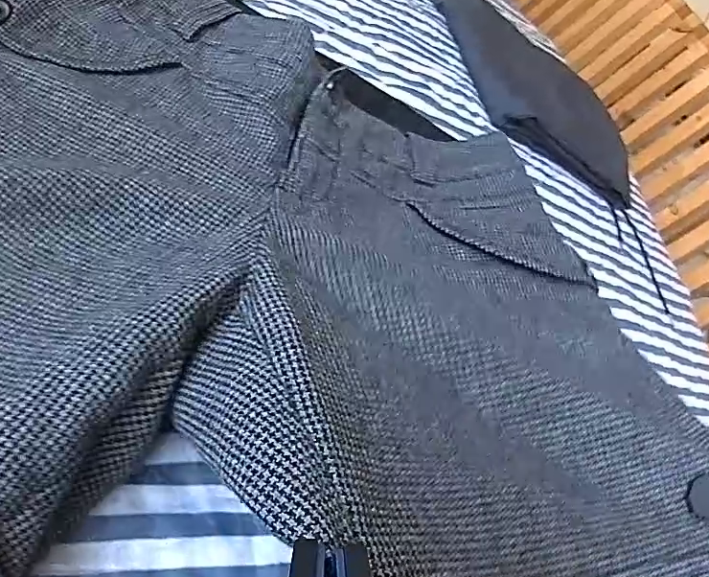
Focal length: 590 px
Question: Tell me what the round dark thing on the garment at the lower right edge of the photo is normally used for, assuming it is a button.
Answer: A button is normally used to fasten or decorate clothing.

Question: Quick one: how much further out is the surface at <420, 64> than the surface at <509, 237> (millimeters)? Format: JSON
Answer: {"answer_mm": 144}

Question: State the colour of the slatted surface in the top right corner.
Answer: The slatted surface is a light orange-brown.

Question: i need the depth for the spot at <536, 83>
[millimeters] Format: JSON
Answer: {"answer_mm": 577}

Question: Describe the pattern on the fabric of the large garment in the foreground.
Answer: A small dark-and-light houndstooth check

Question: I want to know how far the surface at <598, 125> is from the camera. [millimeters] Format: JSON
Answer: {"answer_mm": 634}

